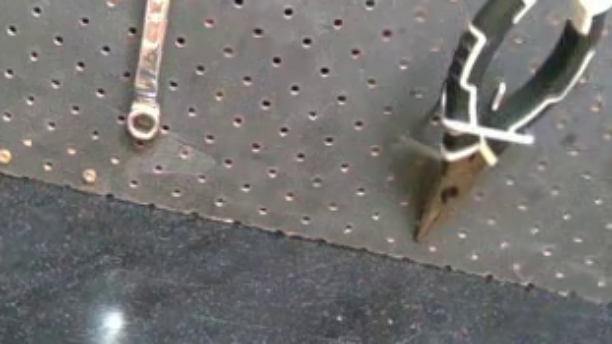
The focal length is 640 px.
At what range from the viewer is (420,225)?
380 mm

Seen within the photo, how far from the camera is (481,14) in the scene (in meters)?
0.28

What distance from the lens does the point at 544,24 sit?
0.34 meters

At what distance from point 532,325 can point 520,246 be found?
46 mm

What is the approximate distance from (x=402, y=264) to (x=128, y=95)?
18.8 cm

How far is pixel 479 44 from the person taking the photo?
28.8cm

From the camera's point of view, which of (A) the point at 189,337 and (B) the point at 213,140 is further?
(B) the point at 213,140

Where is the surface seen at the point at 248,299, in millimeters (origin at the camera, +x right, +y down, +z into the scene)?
(-30, 66, 330)

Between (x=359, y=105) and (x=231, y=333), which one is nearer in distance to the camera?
(x=231, y=333)

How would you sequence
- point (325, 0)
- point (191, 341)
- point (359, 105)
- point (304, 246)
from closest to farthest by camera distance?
1. point (191, 341)
2. point (325, 0)
3. point (359, 105)
4. point (304, 246)

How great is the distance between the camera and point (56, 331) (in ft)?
0.91

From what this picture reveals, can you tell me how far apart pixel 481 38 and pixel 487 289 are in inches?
6.65

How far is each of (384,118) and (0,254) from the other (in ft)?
0.70

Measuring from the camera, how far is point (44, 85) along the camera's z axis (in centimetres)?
33.7

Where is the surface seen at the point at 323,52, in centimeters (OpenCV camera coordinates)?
(0.8, -6.3, 33.7)

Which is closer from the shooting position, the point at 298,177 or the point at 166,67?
the point at 166,67

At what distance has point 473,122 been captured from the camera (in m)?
0.32

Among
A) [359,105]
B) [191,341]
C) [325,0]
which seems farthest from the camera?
[359,105]

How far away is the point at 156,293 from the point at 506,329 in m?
0.19

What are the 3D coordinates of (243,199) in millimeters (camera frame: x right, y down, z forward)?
(-38, 16, 376)

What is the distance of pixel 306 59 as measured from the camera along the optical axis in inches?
13.32

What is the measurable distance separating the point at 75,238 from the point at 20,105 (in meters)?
0.08

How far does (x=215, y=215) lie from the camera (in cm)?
37.9
